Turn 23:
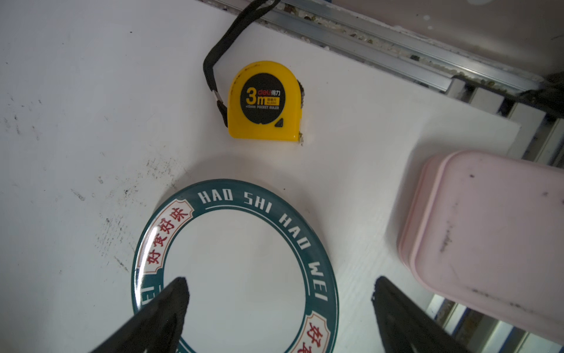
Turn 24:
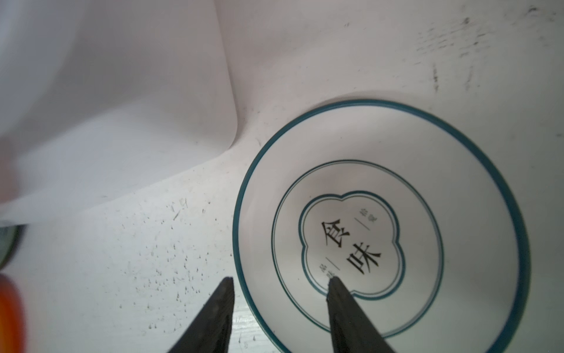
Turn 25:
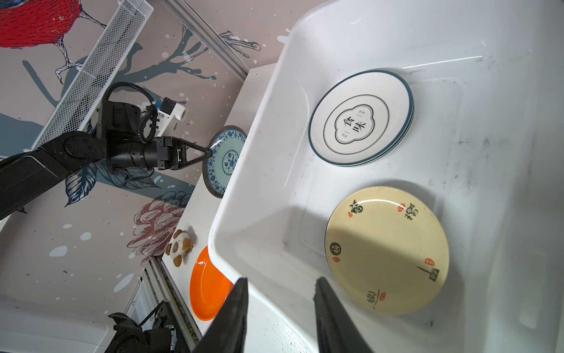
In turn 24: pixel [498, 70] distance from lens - 13.5 cm.
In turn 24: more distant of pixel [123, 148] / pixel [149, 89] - Pixel [123, 148].
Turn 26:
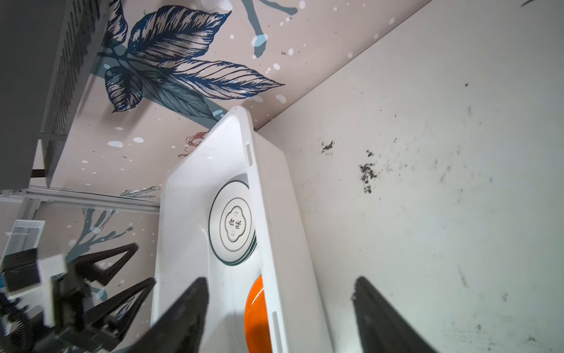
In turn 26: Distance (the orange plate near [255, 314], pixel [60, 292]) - 28.7 cm.
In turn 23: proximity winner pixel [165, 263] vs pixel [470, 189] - Pixel [470, 189].
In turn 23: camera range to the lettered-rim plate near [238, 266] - 17.8 cm.
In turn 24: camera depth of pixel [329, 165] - 15.9 cm.
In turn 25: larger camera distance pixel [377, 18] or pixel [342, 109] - Pixel [342, 109].
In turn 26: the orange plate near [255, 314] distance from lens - 37.1 cm.
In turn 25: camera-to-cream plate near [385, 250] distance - 26.8 cm.
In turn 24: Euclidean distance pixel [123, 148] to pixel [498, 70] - 24.1 cm.
